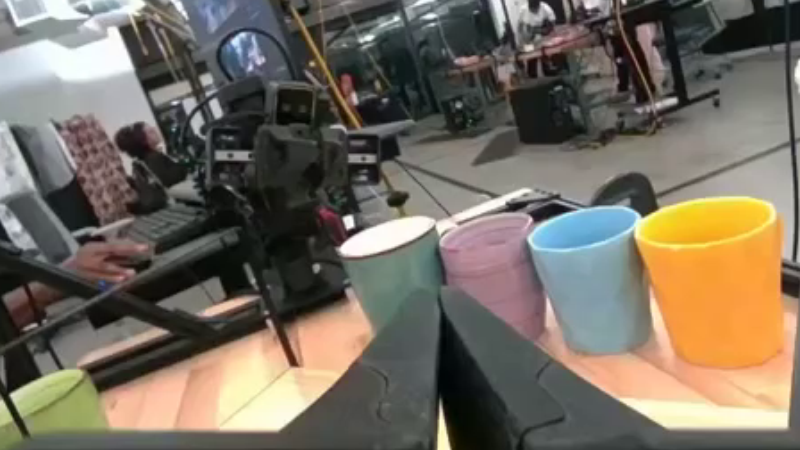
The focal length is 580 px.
how much to nudge the hand left or right for the blue mug at (x=583, y=249)
A) 13 centimeters to the left B) 13 centimeters to the right
B)
Which way should I jog the tool to line it up with the green mug at (x=388, y=256), left or right?
A) right B) left
B)
Is the target, the lilac ribbed mug at (x=488, y=265), left or right of where the fingers are?
A) left B) right
B)
Determine the axial distance between the fingertips and the lilac ribbed mug at (x=488, y=265).
A) 35 centimeters B) 18 centimeters
A)
